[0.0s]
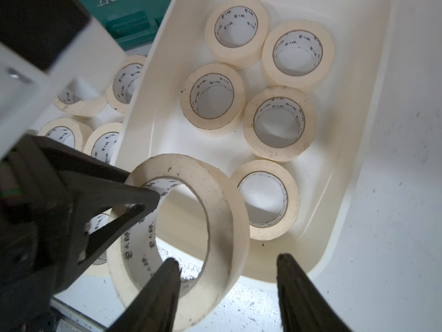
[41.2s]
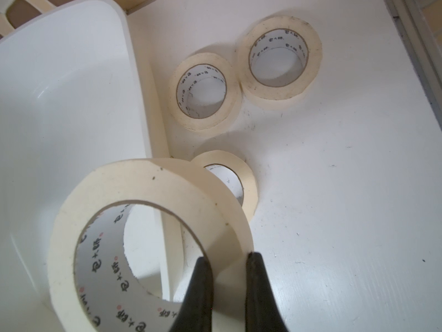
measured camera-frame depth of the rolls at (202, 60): 282 millimeters.
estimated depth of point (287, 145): 279 millimeters.
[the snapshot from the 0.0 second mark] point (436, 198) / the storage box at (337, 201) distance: 190 millimeters.
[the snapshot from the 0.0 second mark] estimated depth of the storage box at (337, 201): 229 millimeters.
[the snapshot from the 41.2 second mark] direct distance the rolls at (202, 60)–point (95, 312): 289 millimeters.
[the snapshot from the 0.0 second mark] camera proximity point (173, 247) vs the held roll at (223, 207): The held roll at (223, 207).
